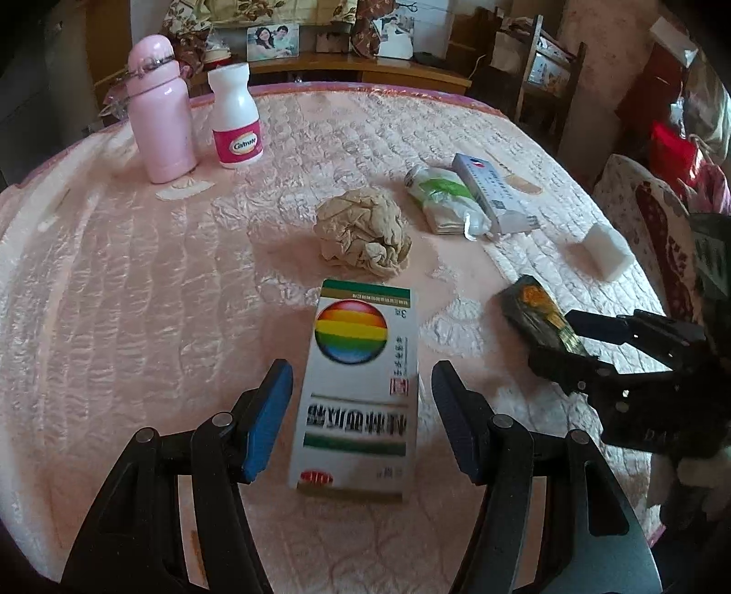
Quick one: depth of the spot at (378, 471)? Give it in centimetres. 9.3
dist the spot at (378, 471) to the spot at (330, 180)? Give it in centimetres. 23.0
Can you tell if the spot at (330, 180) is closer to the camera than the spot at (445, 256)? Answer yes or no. No
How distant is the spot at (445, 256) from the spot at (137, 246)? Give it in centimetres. 25.1
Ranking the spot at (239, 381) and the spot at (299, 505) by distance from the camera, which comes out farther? spot at (239, 381)
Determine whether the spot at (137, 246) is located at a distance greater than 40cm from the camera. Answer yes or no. No
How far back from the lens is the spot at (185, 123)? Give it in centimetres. 19.8
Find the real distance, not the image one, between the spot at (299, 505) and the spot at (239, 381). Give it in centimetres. 7.1
